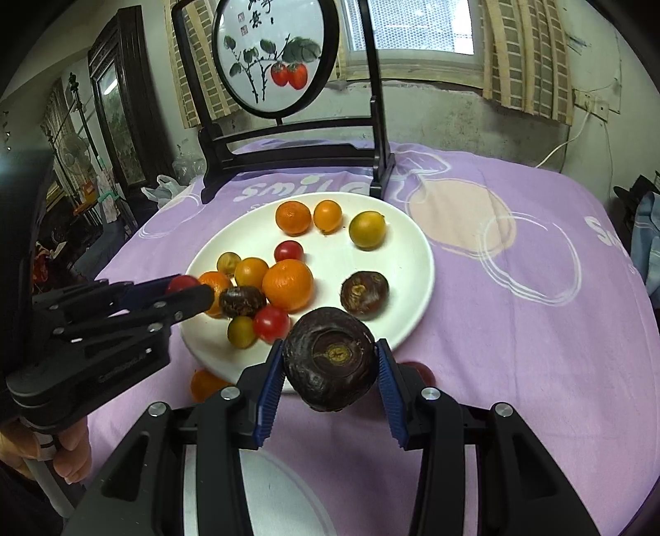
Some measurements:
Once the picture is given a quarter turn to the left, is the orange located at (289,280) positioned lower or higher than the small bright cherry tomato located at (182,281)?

Higher.

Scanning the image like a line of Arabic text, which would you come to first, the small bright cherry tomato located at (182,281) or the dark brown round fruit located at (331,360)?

The dark brown round fruit.

